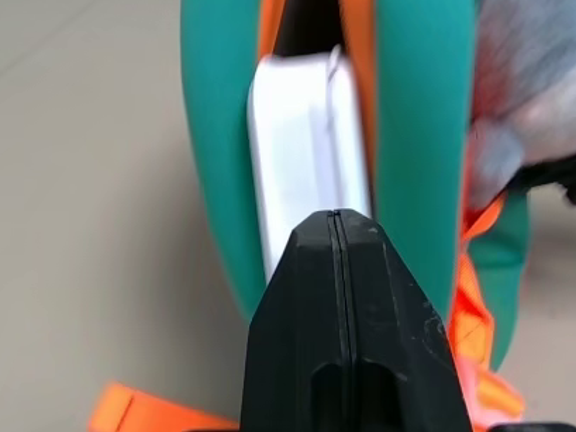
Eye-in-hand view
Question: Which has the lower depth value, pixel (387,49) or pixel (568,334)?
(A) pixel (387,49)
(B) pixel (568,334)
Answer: A

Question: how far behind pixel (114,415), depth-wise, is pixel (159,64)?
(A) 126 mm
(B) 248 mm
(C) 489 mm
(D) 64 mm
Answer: B

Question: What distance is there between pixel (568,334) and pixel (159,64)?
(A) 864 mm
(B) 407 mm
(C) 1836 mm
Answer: B

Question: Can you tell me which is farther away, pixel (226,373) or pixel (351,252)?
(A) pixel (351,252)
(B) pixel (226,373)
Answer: B

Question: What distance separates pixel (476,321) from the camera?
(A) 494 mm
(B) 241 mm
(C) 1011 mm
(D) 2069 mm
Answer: B

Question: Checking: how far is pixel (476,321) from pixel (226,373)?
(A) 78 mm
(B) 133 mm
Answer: B

